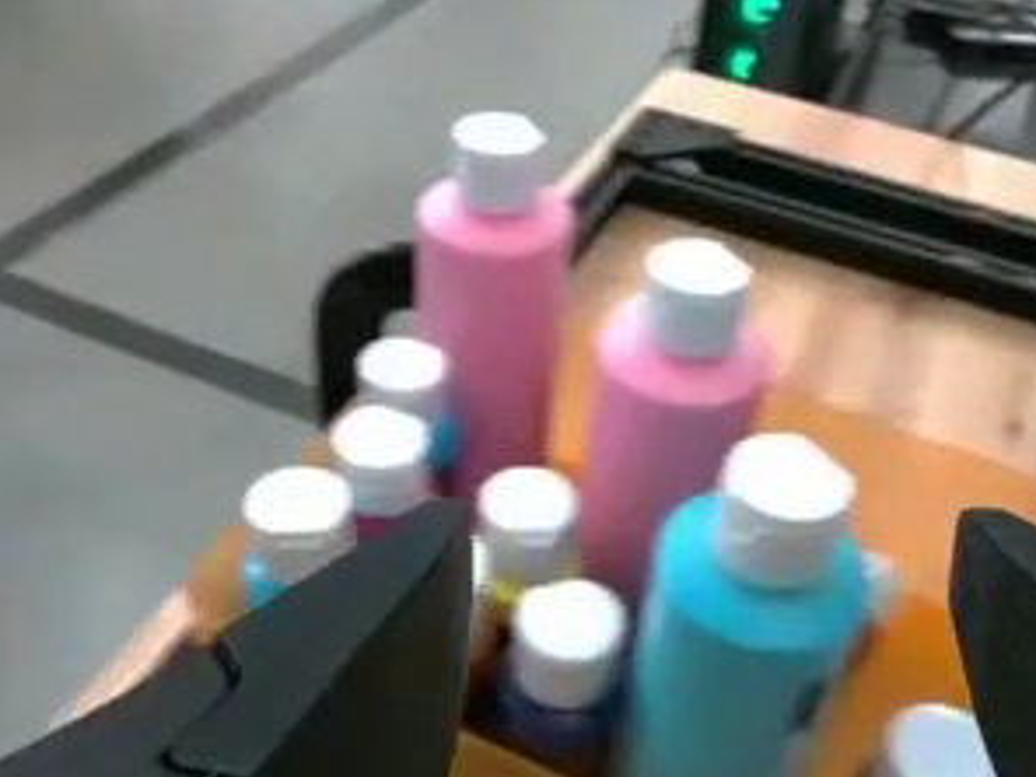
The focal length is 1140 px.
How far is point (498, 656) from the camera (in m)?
0.309
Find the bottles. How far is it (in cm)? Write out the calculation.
Pixel: (698, 771)
Edge pixels: (646, 591), (841, 680)
Size in pixels = sqrt((841 - 646)^2 + (680 - 591)^2) = 214 px
Actual size: about 4.8 cm
Depth = focal length * actual size / size in pixels = 1140 * 4.8 / 214 = 25.6 cm
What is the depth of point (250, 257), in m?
1.988
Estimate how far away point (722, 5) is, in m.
2.004
